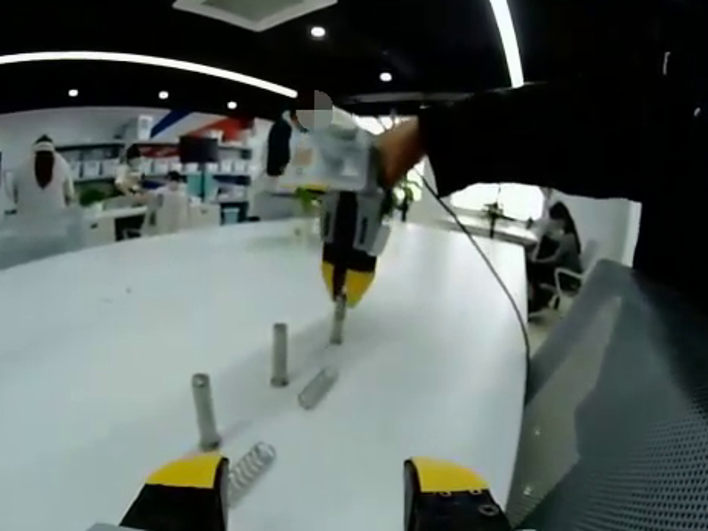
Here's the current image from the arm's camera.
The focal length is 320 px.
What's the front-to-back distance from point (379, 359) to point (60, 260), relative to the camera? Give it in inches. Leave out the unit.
12.7
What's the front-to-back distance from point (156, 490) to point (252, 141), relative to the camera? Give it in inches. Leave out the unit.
201.4
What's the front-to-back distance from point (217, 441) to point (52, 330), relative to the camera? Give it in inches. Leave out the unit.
4.1
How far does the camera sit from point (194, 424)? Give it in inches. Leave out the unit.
7.9
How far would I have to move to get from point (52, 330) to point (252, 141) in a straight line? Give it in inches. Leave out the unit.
218.6
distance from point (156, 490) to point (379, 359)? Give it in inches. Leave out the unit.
11.5
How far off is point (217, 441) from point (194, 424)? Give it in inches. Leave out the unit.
1.3
